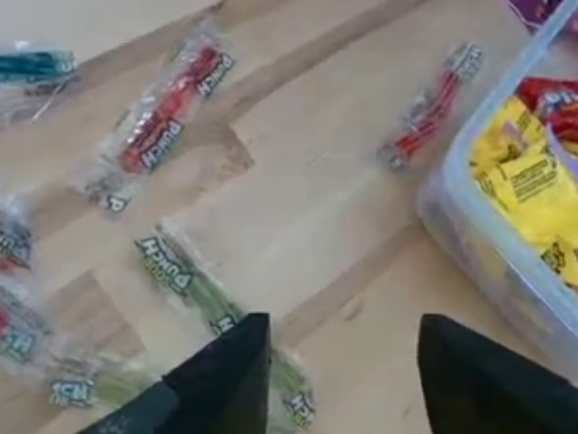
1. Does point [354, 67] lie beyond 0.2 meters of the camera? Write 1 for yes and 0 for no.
1
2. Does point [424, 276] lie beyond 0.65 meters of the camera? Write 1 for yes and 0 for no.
0
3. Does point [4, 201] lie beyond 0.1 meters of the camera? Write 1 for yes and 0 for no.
1
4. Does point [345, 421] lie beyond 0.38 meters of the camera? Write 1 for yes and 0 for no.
0
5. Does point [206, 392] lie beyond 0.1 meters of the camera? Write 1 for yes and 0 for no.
0
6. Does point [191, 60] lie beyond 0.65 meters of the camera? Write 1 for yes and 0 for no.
0
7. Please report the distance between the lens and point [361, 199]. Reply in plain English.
Roughly 0.313 meters from the viewpoint.
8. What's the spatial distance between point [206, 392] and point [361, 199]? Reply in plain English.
Estimated: 0.250 meters.
